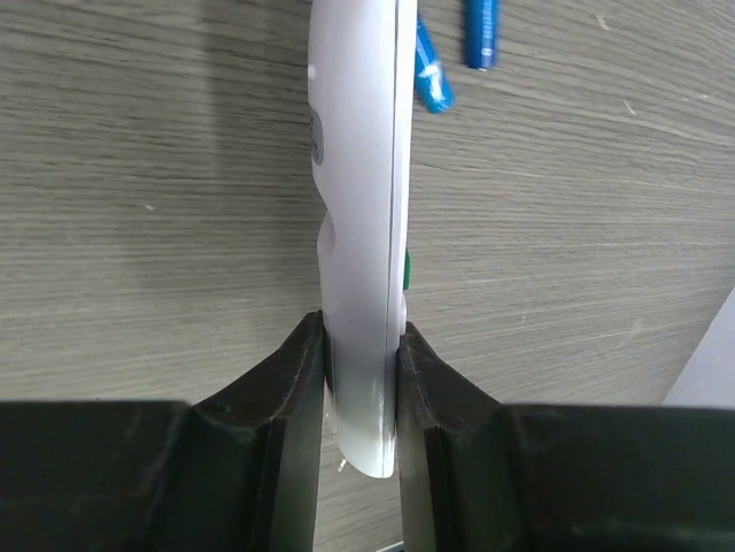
[request] Estimate the depth separation of point (270, 251) relative to point (524, 535). Measure in cm.
[reply] approx. 11.8 cm
[request] Looking at this photo, what's the depth of point (573, 135) in cm?
[reply] approx. 19.9 cm
[request] Give me the range from the camera to point (395, 110). Measure in cm.
[reply] approx. 8.7 cm
[request] Do you think point (260, 393) or point (68, 37) is closer to the camera?
[reply] point (260, 393)
[request] At what distance from the camera does point (579, 344) appear in cm?
[reply] approx. 29.1 cm
